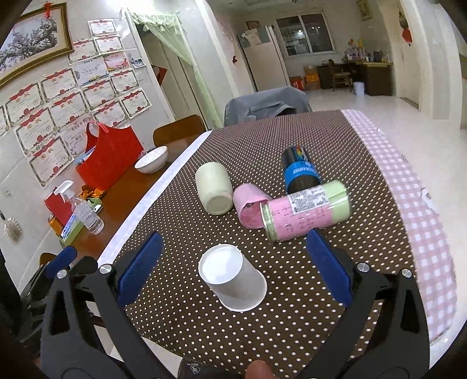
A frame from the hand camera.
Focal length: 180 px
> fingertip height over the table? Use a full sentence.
The tool tip's height over the table is 15.2 centimeters.
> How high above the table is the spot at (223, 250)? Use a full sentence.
Relative to the table, the height of the spot at (223, 250) is 8.7 centimeters.
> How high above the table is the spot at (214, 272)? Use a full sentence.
Measured up from the table, the spot at (214, 272) is at 8.6 centimeters.
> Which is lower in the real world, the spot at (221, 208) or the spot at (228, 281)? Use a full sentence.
Of the spot at (221, 208) and the spot at (228, 281), the spot at (221, 208) is lower.
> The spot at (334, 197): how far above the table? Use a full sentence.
Relative to the table, the height of the spot at (334, 197) is 6.0 centimeters.
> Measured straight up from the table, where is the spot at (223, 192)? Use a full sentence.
The spot at (223, 192) is 5.4 centimeters above the table.
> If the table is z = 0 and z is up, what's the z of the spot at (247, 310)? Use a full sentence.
Relative to the table, the height of the spot at (247, 310) is 0.0 centimeters.
